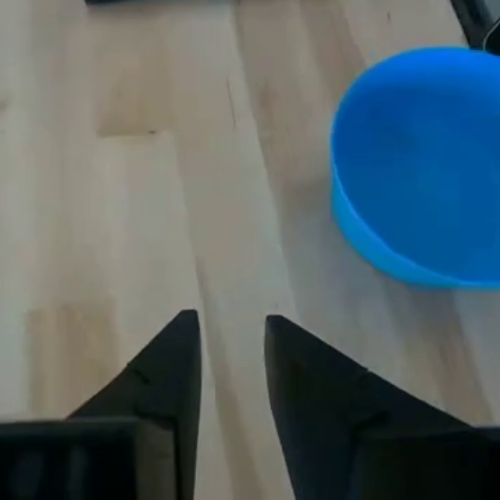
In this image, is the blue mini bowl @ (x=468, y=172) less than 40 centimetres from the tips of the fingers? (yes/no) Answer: yes
